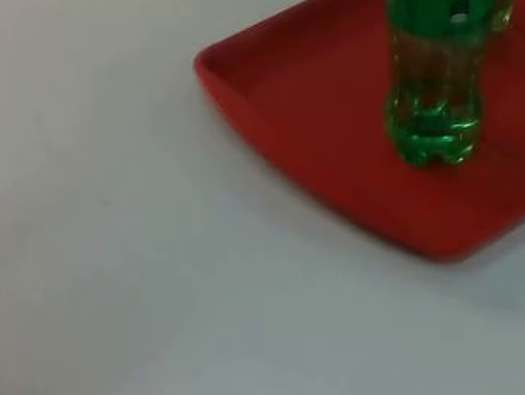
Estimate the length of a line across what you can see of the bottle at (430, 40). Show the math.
Actual span ≈ 5.3 cm
Opposite edges: (390, 40), (485, 40)
Span in pixels = 485 - 390 = 95 px
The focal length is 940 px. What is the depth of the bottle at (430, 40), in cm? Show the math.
Distance = focal length * actual span / span in pixels = 940 * 5.3 / 95 = 52.4 cm
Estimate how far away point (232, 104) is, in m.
0.626
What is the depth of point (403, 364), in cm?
49.4
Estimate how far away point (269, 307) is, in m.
0.524
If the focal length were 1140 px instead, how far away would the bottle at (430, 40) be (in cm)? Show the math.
Distance = focal length * actual span / span in pixels = 1140 * 5.3 / 95 = 63.6 cm
